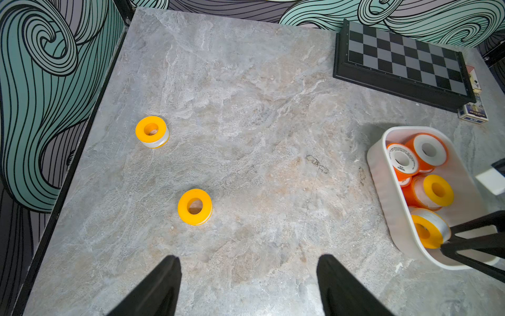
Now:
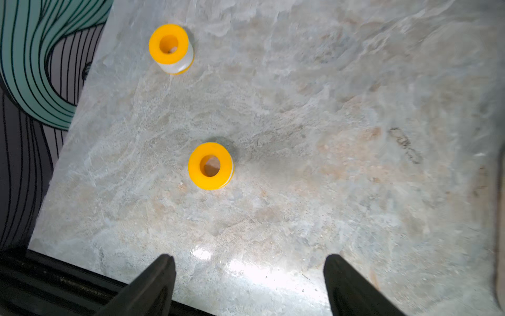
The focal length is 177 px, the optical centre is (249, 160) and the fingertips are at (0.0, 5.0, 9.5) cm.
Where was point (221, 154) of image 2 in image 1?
[202, 196]
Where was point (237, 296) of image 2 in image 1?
[233, 308]
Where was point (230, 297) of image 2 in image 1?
[227, 311]
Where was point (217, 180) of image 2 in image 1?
[202, 215]
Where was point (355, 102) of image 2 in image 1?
[282, 145]
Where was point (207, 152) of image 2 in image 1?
[191, 197]
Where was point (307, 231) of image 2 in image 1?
[273, 236]
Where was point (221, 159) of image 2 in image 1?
[202, 199]
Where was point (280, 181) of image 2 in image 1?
[247, 206]
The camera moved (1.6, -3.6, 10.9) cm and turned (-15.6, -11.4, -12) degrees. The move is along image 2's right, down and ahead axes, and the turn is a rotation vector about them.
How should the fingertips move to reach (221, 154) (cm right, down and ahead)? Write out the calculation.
Same point in image 1: (202, 196)
Lens distortion: small, but non-square pixels can throw off triangulation
Depth ≈ 24.8 cm
Right of the camera = (x - centre x) * depth / focal length = (221 - 249) * 24.8 / 177 = -3.9 cm
Down from the camera = (y - centre y) * depth / focal length = (154 - 160) * 24.8 / 177 = -0.8 cm
Offset = (right, down, depth) - fingertips = (-3.9, -0.8, 24.8) - (0.0, 5.0, 9.5) = (-3.9, -5.8, 15.3) cm
Would the fingertips close on that exact spot? no
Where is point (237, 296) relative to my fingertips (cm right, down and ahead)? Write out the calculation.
Same point in image 1: (233, 308)
Lens distortion: small
With the camera's turn undone = (233, 308) rotated by (15.6, 11.4, 12) degrees = (247, 237)
Shift in y = 237 - 296 = -59 px
Pixels from centre = 237 - 160 = 77 px
Depth = (focal length * move down - pixels from centre * move ahead) / shift = (177 * (-3.6) - 77 * 10.9) / (-59) = (-637.2 - 839.3) / (-59) = -1476.5 / (-59) = 25.0 cm
Right of the camera ≈ -1.7 cm
Down from the camera ≈ 18.1 cm
Offset = (right, down, depth) - fingertips = (-1.7, 18.1, 25.0) - (0.0, 5.0, 9.5) = (-1.7, 13.1, 15.5) cm
Would the fingertips close on that exact spot? no
